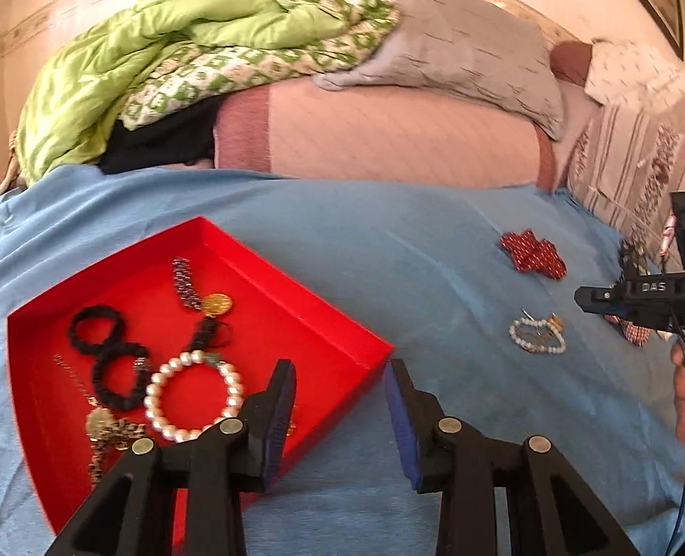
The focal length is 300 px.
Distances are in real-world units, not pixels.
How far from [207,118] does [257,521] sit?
1.943 feet

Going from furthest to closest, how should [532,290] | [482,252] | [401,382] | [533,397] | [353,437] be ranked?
[482,252] > [532,290] > [533,397] > [353,437] > [401,382]

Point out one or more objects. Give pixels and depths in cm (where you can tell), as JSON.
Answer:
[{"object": "small pearl bracelet", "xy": [537, 335]}, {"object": "red tray", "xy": [344, 342], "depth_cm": 21.7}]

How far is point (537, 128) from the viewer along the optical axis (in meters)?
0.600

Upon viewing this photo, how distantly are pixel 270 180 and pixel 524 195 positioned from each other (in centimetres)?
54.1

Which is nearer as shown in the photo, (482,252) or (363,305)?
(363,305)

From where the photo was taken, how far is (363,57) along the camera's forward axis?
1.483 feet

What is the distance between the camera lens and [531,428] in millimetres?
177

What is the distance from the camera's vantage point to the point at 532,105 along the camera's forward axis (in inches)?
21.61

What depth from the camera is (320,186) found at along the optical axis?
46.5 cm

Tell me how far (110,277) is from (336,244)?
0.794 feet

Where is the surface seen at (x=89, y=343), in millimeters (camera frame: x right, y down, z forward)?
(-197, 49, 172)

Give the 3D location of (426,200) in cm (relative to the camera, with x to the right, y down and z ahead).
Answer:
(13.6, -12.7, 47.0)

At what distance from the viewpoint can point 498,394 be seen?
20.1cm

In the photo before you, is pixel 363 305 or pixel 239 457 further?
pixel 363 305

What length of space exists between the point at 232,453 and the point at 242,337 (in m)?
0.160

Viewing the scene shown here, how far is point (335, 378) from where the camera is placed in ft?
0.662

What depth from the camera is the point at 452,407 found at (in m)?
0.191
